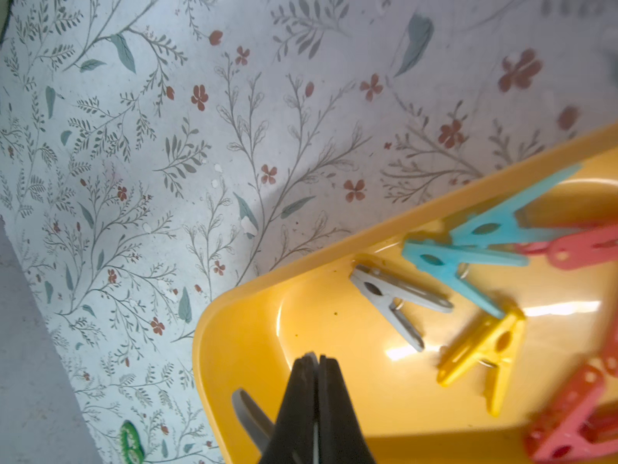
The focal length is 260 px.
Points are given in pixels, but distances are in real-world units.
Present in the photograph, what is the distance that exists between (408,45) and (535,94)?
0.07 metres

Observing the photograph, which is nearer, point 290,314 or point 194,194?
point 290,314

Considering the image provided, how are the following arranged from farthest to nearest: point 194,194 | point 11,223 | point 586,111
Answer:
point 11,223 > point 194,194 > point 586,111

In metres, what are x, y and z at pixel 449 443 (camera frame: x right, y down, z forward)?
(0.086, 0.121, 0.158)

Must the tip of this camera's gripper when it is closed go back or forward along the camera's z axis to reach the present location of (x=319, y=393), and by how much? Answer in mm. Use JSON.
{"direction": "back", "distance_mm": 17}

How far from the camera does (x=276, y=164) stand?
182 mm

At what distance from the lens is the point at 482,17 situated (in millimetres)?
122

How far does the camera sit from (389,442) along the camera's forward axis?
0.577 ft

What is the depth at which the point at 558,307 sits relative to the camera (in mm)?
125

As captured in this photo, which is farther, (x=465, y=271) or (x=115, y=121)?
(x=115, y=121)

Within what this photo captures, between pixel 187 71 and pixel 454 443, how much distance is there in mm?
302

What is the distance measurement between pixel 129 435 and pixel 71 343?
5.41 inches

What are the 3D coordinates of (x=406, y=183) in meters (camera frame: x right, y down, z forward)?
(0.057, -0.026, 0.148)

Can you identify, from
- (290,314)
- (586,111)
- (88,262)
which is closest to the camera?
(586,111)

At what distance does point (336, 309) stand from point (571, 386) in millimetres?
124

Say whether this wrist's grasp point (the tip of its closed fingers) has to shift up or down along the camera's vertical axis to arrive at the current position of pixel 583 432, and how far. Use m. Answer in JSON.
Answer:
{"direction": "down", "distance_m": 0.041}

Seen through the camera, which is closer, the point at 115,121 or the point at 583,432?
the point at 583,432

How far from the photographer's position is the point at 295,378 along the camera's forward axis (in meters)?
0.08

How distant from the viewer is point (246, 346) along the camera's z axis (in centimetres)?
17.8

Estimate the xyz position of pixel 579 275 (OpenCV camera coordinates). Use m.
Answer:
(0.128, 0.019, 0.120)

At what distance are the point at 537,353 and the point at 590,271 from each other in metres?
0.05

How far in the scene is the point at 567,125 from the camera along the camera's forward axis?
115 mm

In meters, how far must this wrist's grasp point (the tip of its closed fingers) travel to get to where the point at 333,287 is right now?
0.08

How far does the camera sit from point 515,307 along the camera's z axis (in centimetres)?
12.7

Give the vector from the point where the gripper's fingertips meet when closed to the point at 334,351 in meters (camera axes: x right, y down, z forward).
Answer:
(0.015, 0.029, 0.087)

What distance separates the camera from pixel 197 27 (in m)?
0.19

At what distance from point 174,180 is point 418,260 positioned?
20.4 cm
